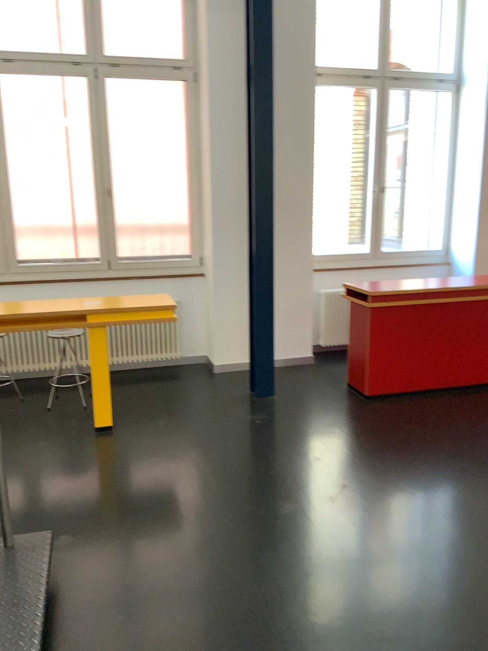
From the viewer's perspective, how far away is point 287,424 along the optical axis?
3.88m

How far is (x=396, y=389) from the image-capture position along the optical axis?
4477 mm

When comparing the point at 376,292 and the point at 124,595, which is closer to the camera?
the point at 124,595

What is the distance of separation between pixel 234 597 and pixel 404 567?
76 centimetres

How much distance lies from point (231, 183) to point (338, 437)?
2.45 m

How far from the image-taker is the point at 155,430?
381cm

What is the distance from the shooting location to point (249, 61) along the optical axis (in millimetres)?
4156

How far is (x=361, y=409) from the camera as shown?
4148mm

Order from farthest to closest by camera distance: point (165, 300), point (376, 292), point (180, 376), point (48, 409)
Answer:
point (180, 376) > point (376, 292) > point (48, 409) > point (165, 300)

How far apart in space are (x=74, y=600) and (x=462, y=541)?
1.75m

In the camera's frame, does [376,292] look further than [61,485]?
Yes

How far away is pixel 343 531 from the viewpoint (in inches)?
104

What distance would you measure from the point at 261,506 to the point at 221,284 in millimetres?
2523

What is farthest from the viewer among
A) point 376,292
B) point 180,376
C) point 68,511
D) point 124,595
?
point 180,376

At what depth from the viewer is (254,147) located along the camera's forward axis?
4.15 m

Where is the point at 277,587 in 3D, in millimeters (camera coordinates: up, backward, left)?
(-1122, -2258, -142)

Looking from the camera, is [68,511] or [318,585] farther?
[68,511]

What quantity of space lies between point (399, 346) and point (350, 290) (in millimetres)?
616

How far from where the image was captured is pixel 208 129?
484 centimetres

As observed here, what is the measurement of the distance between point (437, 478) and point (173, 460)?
61.9 inches

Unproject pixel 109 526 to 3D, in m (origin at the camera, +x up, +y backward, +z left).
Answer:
(-1.03, -2.69, 0.66)

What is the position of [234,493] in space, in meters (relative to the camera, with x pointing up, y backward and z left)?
(-0.96, -2.97, 0.05)

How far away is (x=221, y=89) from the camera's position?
15.5 feet
